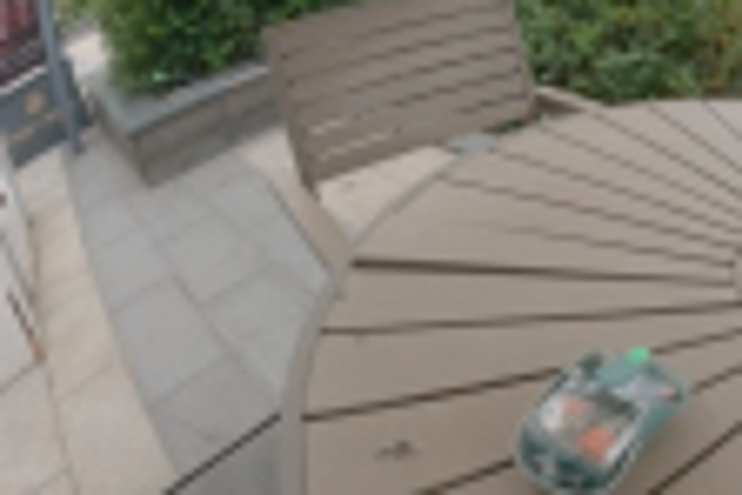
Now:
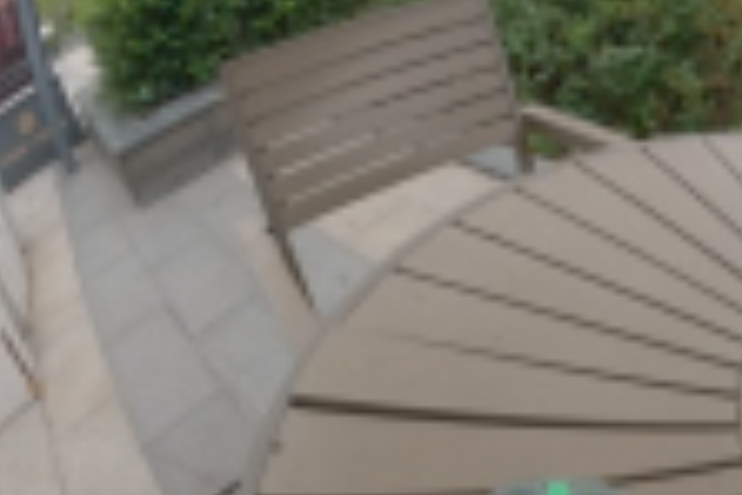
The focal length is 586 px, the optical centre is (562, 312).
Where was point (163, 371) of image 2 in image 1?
[169, 337]
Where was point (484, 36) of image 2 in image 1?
[503, 23]
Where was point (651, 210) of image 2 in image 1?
[658, 146]
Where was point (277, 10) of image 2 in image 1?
[291, 3]
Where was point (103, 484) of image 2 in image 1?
[103, 443]
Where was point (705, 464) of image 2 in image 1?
[707, 307]
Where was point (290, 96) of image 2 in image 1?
[326, 61]
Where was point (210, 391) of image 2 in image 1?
[216, 356]
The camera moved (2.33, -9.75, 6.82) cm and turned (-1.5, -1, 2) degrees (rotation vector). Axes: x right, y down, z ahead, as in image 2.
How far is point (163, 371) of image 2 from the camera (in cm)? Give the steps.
Match in image 1: (169, 337)
Lens distortion: too large to triangulate
Depth by eye: about 147.5 cm
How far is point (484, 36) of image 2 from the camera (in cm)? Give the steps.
Match in image 1: (503, 23)
Lens distortion: too large to triangulate
Depth by eye: about 94.2 cm
